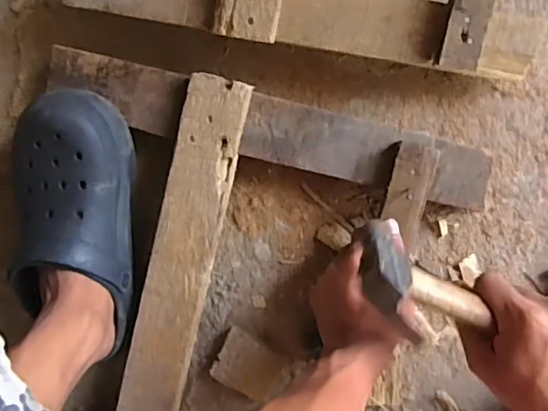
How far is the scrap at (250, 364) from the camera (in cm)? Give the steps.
Opposite edges: (220, 349), (281, 381)
True span ≈ 7.2 cm
Apparent span = √((281 − 220)² + (381 − 349)²) = 69 px
Focal length ≈ 540 px
Depth = focal length × true span ÷ apparent span = 540 × 7.2 ÷ 69 = 56.3 cm
